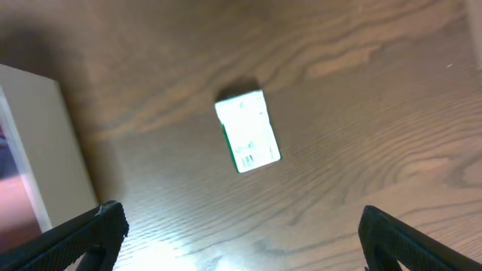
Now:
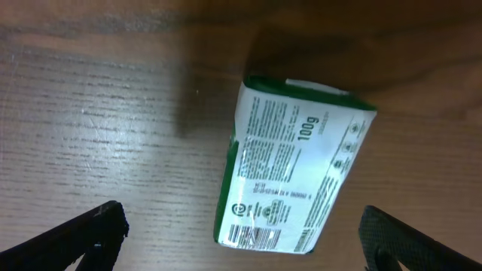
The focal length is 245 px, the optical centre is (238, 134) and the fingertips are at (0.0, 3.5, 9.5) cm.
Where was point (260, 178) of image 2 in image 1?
[238, 132]
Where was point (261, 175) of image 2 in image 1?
[237, 130]
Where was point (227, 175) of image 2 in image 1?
[226, 138]
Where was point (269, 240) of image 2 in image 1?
[259, 159]
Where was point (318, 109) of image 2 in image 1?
[241, 98]
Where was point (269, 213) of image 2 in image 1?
[250, 145]
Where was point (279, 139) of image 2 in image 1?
[235, 113]
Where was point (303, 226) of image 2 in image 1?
[267, 145]
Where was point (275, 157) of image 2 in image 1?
[238, 121]
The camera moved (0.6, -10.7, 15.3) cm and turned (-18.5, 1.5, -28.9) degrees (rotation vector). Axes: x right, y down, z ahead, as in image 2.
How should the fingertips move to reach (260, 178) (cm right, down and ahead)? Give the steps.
Match in image 1: (238, 132)
Lens distortion: small
Without the rotation = (238, 132) rotated by (18.5, -1.5, 28.9) degrees = (253, 52)
Parallax in y = 52 - 178 = -126 px
Pixels from centre = 52 - 134 = -82 px
Depth = (focal length · move down - pixels from centre · move ahead) / parallax = (245 · (-10.7) - (-82) · 15.3) / (-126) = (-2621.5 - (-1254.6)) / (-126) = -1366.9 / (-126) = 10.8 cm
Right of the camera = (x - centre x) · depth / focal length = (260 - 238) · 10.8 / 245 = 1.0 cm
Down from the camera = (y - centre y) · depth / focal length = (178 - 134) · 10.8 / 245 = 1.9 cm
Offset = (right, down, depth) - fingertips = (1.0, 1.9, 10.8) - (0.0, 3.5, 9.5) = (1.0, -1.6, 1.3) cm
If I closed now, would that point be between the fingertips? no
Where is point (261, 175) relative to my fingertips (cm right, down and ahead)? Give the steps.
Match in image 1: (237, 130)
Lens distortion: small
Without the rotation = (237, 130) rotated by (18.5, -1.5, 28.9) degrees = (253, 49)
Parallax in y = 49 - 175 = -126 px
Pixels from centre = 49 - 134 = -85 px
Depth = (focal length · move down - pixels from centre · move ahead) / parallax = (245 · (-10.7) - (-85) · 15.3) / (-126) = (-2621.5 - (-1300.5)) / (-126) = -1321 / (-126) = 10.5 cm
Right of the camera = (x - centre x) · depth / focal length = (261 - 238) · 10.5 / 245 = 1.0 cm
Down from the camera = (y - centre y) · depth / focal length = (175 - 134) · 10.5 / 245 = 1.8 cm
Offset = (right, down, depth) - fingertips = (1.0, 1.8, 10.5) - (0.0, 3.5, 9.5) = (1.0, -1.7, 1.0) cm
If I closed now, would that point be between the fingertips? no
